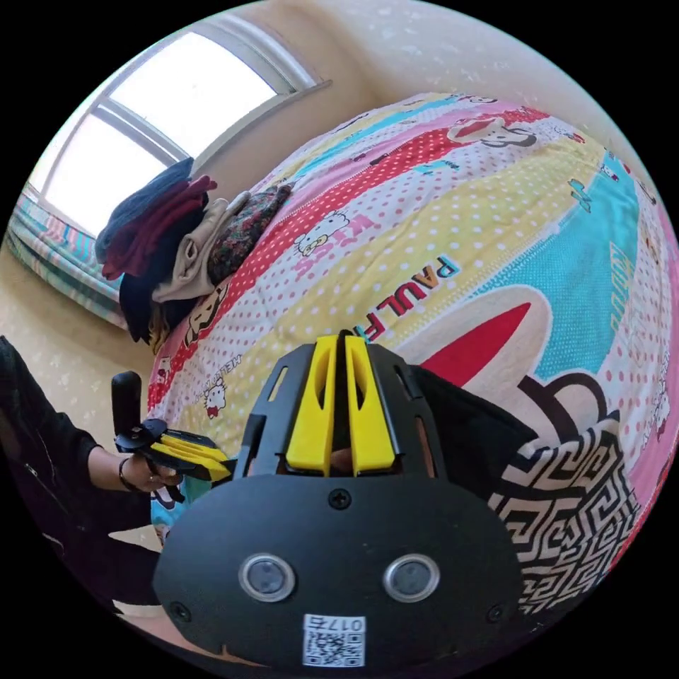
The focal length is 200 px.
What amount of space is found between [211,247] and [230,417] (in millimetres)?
340

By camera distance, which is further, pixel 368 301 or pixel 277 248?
pixel 277 248

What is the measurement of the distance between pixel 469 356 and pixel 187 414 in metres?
0.383

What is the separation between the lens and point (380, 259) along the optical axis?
0.536 ft

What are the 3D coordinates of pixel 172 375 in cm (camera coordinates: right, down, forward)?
(-36.5, 6.5, 34.1)

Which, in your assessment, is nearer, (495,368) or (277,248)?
(495,368)

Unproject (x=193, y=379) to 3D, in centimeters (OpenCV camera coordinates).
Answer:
(-24.7, 5.6, 27.9)

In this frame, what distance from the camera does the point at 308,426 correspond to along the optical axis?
70 mm

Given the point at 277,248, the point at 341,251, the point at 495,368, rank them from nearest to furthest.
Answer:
the point at 495,368, the point at 341,251, the point at 277,248

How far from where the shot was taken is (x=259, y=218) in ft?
1.064

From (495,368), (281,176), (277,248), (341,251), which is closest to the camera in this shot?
(495,368)

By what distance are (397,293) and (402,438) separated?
0.362 ft

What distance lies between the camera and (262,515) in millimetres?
39

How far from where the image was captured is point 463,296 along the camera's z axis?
4.66 inches

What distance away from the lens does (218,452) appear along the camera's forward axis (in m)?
0.185

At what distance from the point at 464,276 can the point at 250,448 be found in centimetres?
16.1

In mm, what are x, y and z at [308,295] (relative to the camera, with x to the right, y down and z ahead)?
(-32, -51, 194)

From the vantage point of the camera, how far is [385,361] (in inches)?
3.80

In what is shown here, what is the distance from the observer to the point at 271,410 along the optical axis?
74 mm

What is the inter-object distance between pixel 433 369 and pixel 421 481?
0.088 metres

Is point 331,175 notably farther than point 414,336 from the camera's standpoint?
Yes

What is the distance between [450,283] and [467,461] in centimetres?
11.6

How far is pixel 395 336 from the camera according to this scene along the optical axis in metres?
0.135
